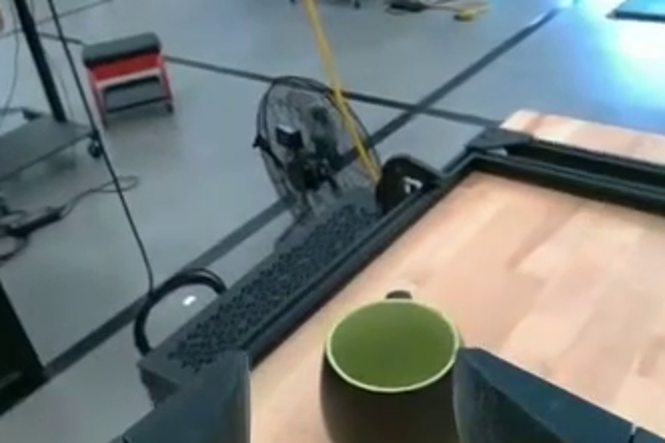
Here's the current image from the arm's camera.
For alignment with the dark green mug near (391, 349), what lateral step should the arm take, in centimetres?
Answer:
Right: 6.0 centimetres
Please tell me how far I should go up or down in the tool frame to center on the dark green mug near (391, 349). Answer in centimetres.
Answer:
Down: 15.7 centimetres
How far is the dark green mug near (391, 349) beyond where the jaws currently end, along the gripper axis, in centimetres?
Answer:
30.1 centimetres
